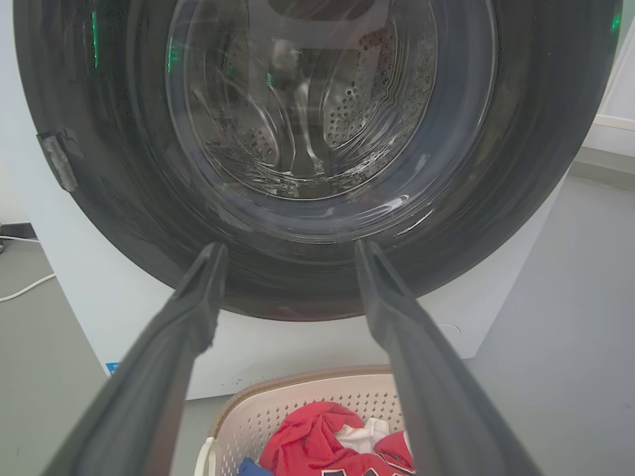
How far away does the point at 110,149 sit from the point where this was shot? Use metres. 0.258 metres.
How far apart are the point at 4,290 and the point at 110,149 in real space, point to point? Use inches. 31.0 inches.
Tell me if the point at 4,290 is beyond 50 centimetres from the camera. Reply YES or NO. YES.
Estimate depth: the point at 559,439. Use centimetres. 52.1 centimetres.
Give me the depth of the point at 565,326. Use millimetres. 719 millimetres.
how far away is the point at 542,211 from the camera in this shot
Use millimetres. 426 millimetres.
